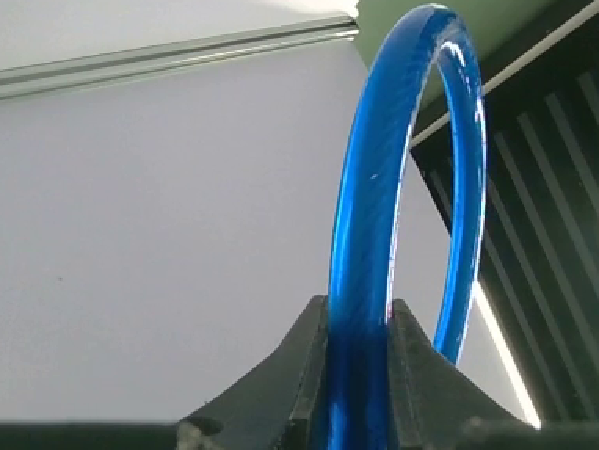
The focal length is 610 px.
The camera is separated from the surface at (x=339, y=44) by 1.061 m.
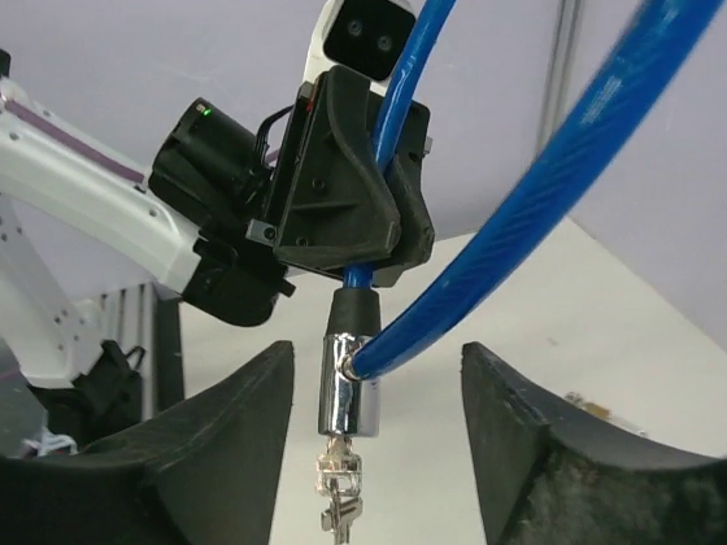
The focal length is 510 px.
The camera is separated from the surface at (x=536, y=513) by 0.080 m.
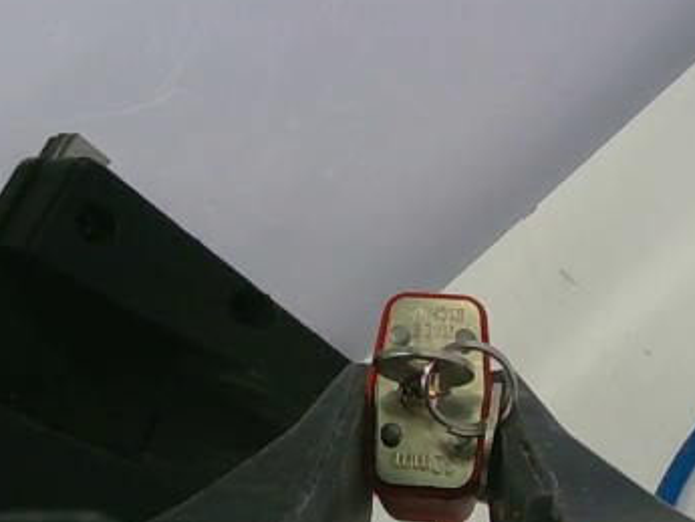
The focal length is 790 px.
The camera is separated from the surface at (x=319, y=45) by 0.753 m.
